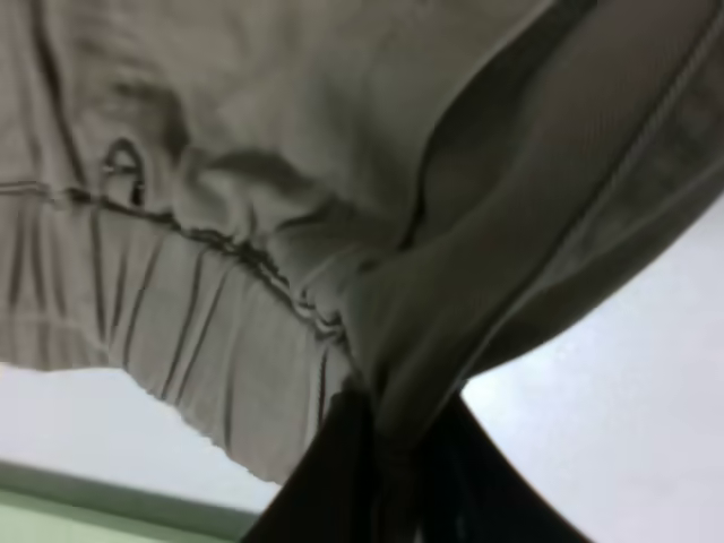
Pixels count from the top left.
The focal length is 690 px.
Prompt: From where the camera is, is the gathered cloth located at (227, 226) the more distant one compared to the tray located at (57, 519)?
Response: No

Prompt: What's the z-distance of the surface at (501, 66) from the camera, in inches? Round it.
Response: Approximately 7 in

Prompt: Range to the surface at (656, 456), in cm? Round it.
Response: Approximately 20 cm

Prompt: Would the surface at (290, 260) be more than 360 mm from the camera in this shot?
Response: No

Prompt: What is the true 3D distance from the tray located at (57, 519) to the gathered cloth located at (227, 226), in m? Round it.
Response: Approximately 0.15 m

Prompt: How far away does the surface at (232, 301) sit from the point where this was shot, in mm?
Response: Approximately 220 mm

